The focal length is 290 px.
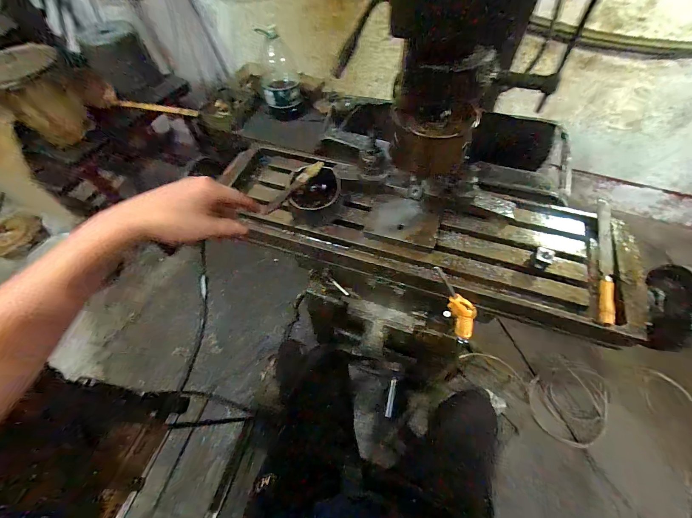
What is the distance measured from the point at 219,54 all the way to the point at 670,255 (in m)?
2.804

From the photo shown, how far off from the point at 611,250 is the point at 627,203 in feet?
5.056

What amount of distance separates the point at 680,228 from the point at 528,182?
5.490 feet

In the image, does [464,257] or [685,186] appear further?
[685,186]

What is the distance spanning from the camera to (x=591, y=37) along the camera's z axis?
1144 mm

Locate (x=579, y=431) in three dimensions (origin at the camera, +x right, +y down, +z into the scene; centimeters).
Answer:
(89.1, 65.8, 110.9)

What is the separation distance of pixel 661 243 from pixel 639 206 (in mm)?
244

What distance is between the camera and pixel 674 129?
4.270 ft

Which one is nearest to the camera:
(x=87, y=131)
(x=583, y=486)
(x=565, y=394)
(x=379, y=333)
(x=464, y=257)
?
(x=464, y=257)

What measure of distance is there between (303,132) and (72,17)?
1300mm

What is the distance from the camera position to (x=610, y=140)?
55.45 inches

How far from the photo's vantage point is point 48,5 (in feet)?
4.376

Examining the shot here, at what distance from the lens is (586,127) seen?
1.373 meters

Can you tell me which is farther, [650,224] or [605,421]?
[650,224]

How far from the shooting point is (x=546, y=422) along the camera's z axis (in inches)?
45.13

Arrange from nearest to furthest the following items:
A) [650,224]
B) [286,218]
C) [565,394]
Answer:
1. [286,218]
2. [565,394]
3. [650,224]

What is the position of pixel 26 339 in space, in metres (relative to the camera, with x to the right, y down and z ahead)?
(-0.261, 0.066, 0.238)

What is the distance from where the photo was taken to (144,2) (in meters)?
1.598

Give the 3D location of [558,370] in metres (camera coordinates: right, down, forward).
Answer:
(0.875, 0.459, 1.198)

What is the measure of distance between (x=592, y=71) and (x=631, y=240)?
114.3cm

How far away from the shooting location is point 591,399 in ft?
3.733

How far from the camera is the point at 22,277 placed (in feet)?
0.708
